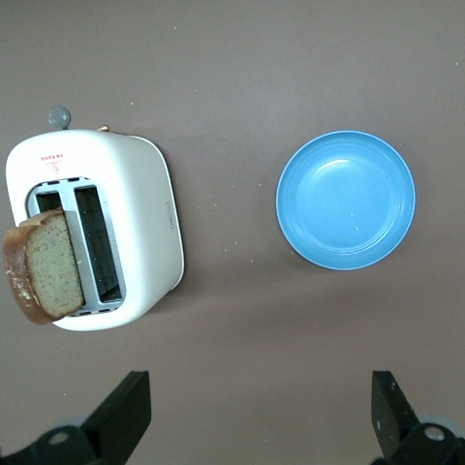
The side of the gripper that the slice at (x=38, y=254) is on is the left.
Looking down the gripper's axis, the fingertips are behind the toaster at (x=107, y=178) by 238 millimeters.
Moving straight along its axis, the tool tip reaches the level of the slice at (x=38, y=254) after 190 millimeters.
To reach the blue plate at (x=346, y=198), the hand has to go right.
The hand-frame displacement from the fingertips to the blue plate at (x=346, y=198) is 98 millimeters right, 84 millimeters up and 396 millimeters forward.
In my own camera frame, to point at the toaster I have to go up.
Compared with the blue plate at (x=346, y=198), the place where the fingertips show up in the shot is lower.
